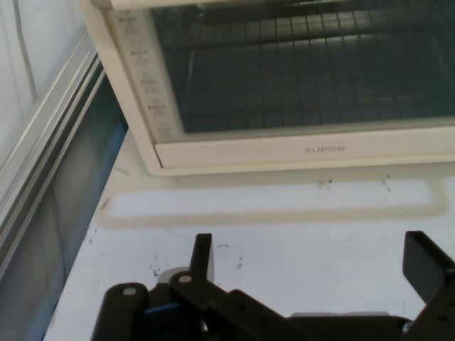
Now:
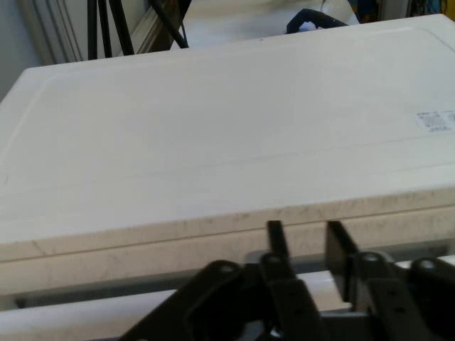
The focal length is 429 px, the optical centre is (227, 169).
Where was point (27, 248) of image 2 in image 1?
out of view
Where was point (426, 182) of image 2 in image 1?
out of view
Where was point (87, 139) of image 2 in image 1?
out of view
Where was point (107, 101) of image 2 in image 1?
out of view
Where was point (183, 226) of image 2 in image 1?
out of view
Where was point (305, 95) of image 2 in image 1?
out of view
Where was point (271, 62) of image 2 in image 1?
out of view
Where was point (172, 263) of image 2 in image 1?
out of view
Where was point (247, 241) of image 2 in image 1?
out of view
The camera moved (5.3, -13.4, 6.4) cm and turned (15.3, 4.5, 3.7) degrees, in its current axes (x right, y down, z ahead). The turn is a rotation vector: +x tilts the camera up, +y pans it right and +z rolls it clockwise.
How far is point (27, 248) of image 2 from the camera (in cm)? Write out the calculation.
Match in image 1: out of view, so can't triangulate
Estimated depth ~ 28.6 cm
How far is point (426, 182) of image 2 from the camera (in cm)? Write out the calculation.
Match in image 1: out of view, so can't triangulate
Estimated depth ~ 28.8 cm
